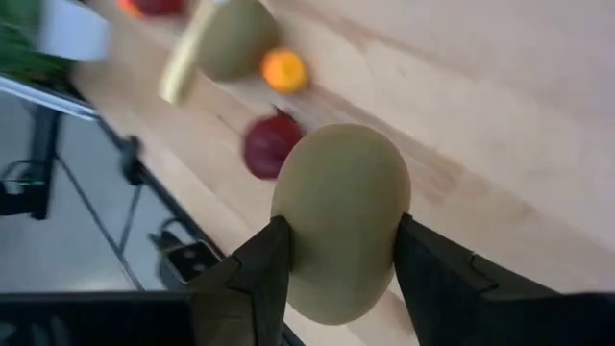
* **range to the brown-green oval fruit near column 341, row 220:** 93mm
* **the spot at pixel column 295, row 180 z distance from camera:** 100mm
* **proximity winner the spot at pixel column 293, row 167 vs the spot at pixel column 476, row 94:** the spot at pixel column 293, row 167
